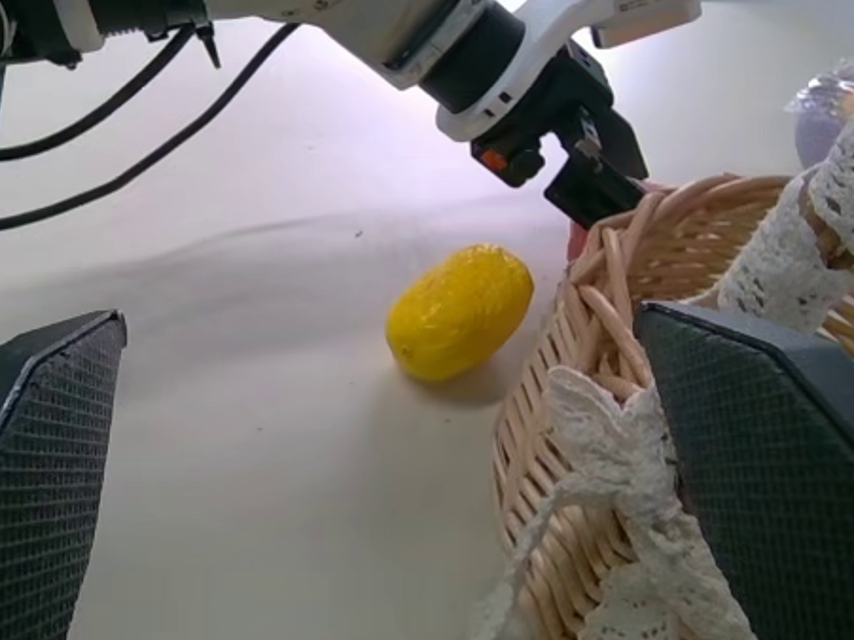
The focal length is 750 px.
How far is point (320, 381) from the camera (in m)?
0.310
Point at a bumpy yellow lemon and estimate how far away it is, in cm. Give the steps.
Pixel: (457, 317)
Endpoints: (404, 368), (514, 258)
Apparent size = √((514 − 404)² + (368 − 258)²) = 156 px
Physical size ≈ 6.4 cm
Depth = focal length × physical size ÷ apparent size = 750 × 6.4 ÷ 156 = 30.8 cm
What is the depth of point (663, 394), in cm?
9.8
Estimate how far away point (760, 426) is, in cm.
7.4
